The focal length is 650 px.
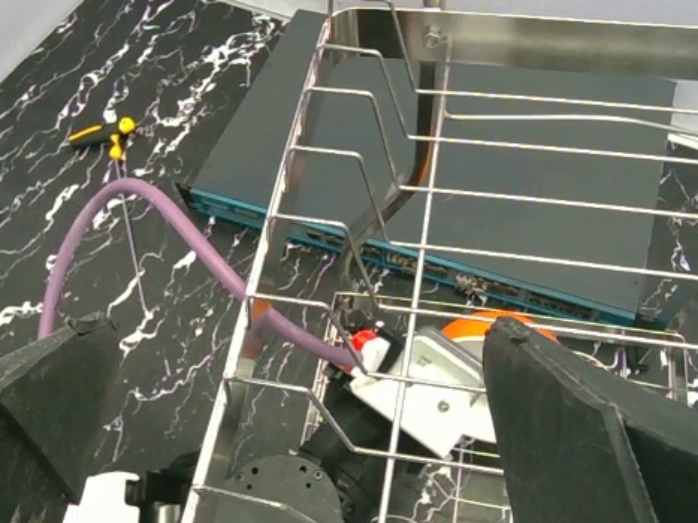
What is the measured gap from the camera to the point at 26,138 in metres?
0.771

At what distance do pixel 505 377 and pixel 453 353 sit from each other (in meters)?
0.180

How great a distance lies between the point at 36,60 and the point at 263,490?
2.485 feet

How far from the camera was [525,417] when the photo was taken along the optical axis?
0.394 ft

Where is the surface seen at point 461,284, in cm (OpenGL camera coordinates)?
(10.6, -2.2, -62.0)

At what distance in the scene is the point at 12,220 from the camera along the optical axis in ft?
2.334

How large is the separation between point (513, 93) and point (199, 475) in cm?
59.9

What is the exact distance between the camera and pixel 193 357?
2.024 feet

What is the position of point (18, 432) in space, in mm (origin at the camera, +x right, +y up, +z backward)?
(-52, -27, -101)

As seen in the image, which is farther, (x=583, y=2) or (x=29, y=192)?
(x=29, y=192)

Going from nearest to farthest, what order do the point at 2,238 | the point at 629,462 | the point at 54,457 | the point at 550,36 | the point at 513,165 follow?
the point at 629,462 → the point at 54,457 → the point at 550,36 → the point at 513,165 → the point at 2,238

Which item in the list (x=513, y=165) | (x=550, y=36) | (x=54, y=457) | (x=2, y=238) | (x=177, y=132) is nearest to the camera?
(x=54, y=457)

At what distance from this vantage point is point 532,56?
308 mm

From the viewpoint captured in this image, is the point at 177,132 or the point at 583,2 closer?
the point at 583,2

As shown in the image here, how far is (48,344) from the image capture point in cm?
11.8

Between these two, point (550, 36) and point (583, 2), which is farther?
point (583, 2)

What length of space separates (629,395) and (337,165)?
0.585 m

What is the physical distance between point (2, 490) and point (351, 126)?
625mm

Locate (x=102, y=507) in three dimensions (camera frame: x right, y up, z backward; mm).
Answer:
(-124, -124, -323)

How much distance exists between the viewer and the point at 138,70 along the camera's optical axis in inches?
32.15

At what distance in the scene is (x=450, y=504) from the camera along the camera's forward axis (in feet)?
1.766

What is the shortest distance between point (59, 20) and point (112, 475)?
758 mm

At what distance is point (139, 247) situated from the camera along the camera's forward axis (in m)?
0.683
